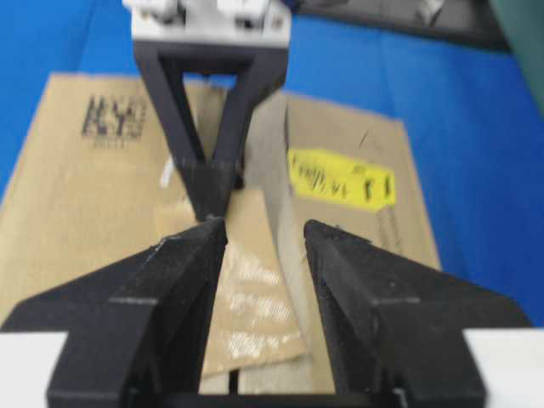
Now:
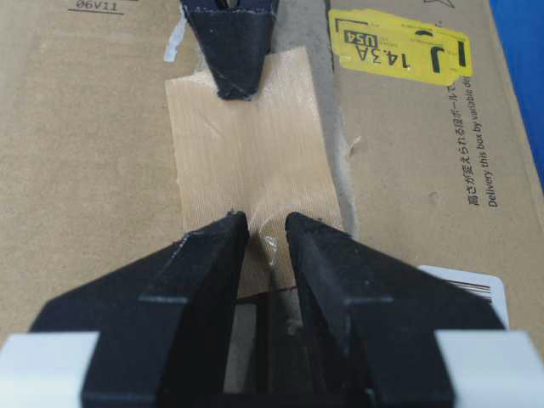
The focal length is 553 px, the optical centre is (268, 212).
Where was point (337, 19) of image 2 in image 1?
[293, 158]
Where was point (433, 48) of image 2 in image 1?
[366, 180]
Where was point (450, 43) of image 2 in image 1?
[379, 177]
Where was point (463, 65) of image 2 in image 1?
[388, 195]
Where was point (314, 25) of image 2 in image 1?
[274, 164]
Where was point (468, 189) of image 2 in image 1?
hidden
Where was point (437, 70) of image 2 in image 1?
[368, 199]
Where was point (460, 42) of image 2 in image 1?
[386, 176]
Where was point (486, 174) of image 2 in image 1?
hidden
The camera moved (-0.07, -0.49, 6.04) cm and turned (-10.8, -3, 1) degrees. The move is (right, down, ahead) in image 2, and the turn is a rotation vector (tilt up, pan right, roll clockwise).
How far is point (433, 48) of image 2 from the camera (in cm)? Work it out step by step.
In image 1: (366, 180)
Lens distortion: small
With the camera's turn undone = (366, 180) rotated by (10.8, 3, -1) degrees = (398, 70)
Disparity in x = 398 - 433 = -35 px
Pixels from centre = 398 - 268 = 130 px
Depth = (focal length * move right - pixels from centre * move ahead) / disparity = (553 * (-0.07) - 130 * 6.04) / (-35) = (-38.71 - 785.2) / (-35) = -823.91 / (-35) = 23.5 cm
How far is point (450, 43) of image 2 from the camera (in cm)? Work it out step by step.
In image 1: (379, 177)
Lens distortion: small
With the camera's turn undone = (379, 177) rotated by (10.8, 3, -1) degrees = (412, 66)
Disparity in x = 412 - 450 = -38 px
Pixels from centre = 412 - 268 = 144 px
Depth = (focal length * move right - pixels from centre * move ahead) / disparity = (553 * (-0.07) - 144 * 6.04) / (-38) = (-38.71 - 869.76) / (-38) = -908.47 / (-38) = 23.9 cm
